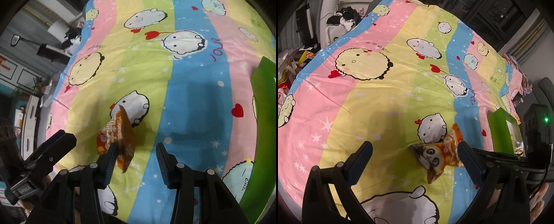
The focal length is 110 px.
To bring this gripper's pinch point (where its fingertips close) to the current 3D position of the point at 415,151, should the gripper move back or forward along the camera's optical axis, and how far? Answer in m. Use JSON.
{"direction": "forward", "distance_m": 0.034}

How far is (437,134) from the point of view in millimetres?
208

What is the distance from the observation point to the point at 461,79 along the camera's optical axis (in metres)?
0.370

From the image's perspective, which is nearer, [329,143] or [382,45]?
[329,143]

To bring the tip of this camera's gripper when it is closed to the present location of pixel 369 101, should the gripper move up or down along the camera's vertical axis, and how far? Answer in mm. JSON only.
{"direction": "up", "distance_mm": 55}

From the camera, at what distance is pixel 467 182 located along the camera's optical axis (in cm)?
17.1

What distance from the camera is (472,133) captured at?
252 mm

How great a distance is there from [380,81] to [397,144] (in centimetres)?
13.5

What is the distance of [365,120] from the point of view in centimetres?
16.3

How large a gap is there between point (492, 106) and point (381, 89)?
0.463 m

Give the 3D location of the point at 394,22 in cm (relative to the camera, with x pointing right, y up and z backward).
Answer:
(-10.1, 40.6, -34.1)

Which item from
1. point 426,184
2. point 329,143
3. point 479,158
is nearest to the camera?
point 479,158

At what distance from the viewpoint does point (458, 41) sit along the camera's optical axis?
0.439m

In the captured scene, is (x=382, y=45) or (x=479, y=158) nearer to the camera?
(x=479, y=158)

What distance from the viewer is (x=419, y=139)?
18.7 centimetres

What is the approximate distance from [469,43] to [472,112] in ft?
1.441

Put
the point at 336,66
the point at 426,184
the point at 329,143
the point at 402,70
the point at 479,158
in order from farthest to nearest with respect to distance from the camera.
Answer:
the point at 402,70 > the point at 336,66 > the point at 426,184 > the point at 329,143 > the point at 479,158

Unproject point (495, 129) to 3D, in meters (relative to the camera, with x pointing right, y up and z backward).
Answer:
(0.264, -0.057, -0.277)

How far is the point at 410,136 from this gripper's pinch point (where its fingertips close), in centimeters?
5.4

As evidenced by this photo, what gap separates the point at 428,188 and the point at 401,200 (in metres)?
0.049

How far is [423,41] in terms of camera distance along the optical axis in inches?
15.98

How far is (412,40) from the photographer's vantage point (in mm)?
375

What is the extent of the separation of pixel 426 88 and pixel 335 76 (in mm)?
219

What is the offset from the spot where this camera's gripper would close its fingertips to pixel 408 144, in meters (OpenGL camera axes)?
(-0.013, -0.019, -0.044)

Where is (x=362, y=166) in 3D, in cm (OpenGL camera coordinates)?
(-5.0, -5.1, -8.0)

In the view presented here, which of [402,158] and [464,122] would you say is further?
[464,122]
